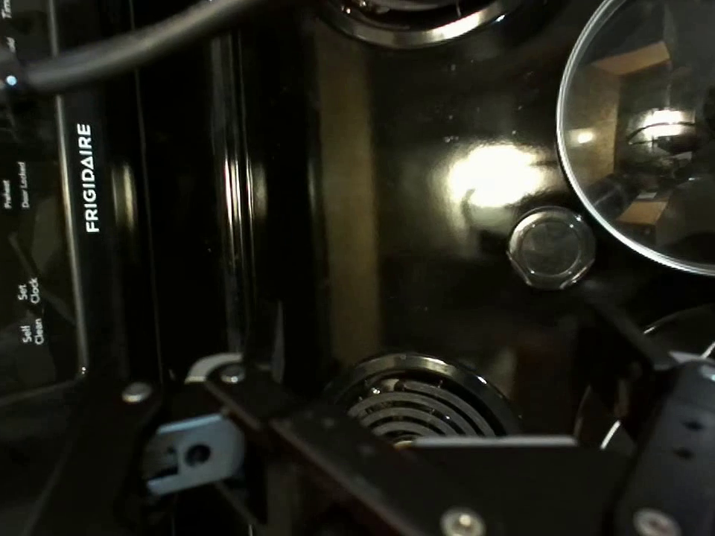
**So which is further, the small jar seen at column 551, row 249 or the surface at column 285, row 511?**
the small jar seen at column 551, row 249

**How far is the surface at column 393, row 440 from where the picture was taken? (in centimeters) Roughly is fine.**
44 centimeters

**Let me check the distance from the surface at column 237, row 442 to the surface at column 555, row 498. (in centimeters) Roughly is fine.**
6 centimeters

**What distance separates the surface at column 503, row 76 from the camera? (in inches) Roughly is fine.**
16 inches

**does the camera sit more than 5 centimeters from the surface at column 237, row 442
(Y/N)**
Y

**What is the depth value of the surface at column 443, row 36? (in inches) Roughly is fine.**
16 inches

